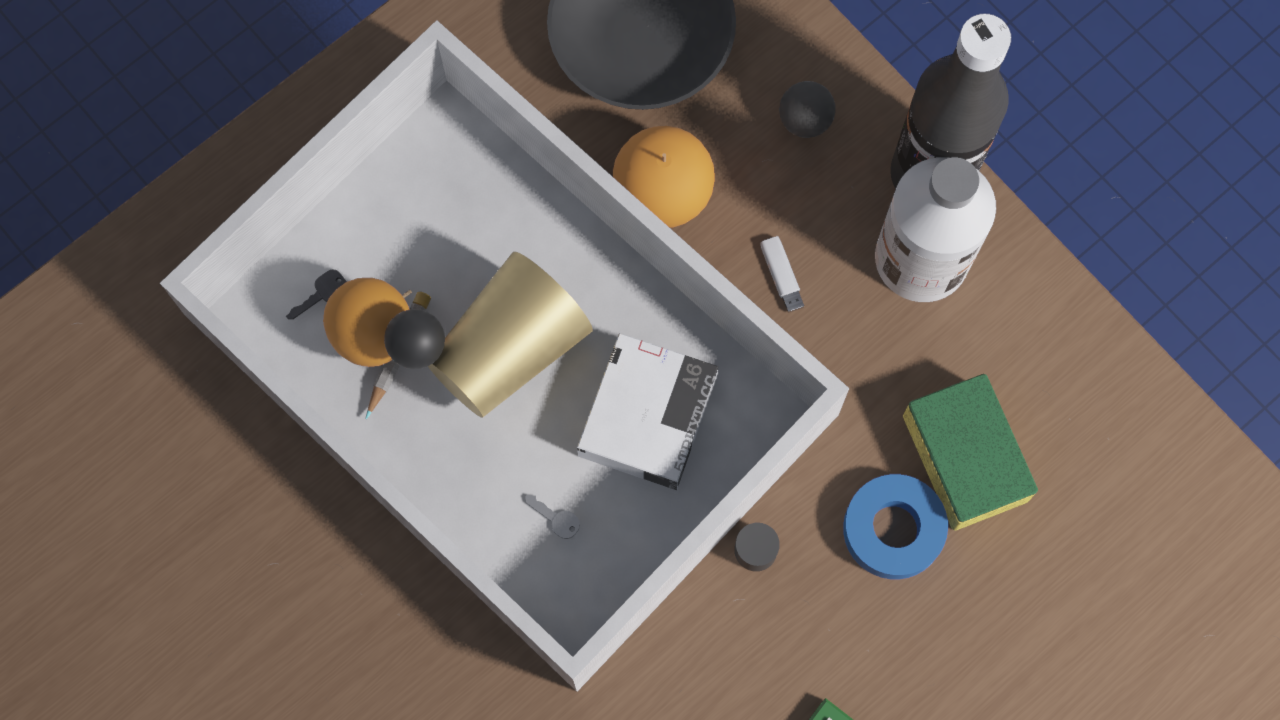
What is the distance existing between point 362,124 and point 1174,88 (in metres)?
1.166

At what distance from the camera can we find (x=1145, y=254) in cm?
219.2

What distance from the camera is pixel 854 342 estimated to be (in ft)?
4.615

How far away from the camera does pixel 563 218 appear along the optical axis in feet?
4.683

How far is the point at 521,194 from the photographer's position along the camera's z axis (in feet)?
4.698

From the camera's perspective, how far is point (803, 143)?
144.5cm

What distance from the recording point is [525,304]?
1335 mm

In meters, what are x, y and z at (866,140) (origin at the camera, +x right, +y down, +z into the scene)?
(0.162, -0.157, 1.446)

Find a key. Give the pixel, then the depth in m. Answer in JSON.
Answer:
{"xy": [322, 292], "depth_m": 1.409}

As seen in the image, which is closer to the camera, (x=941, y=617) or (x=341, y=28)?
(x=941, y=617)

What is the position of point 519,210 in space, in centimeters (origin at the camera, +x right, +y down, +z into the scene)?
(-8.5, -10.6, 142.9)

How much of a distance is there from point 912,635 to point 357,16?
1.186m

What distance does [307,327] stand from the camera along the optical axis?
4.615ft

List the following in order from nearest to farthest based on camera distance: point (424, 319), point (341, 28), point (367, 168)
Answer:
point (424, 319) < point (367, 168) < point (341, 28)

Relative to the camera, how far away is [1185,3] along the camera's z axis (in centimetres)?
226.9

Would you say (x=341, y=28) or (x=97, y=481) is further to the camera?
(x=341, y=28)

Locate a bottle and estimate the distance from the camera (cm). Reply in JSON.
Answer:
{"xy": [957, 100], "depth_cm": 127.0}

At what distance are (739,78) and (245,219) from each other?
14.51 inches

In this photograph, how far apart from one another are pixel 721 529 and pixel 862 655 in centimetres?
13.1
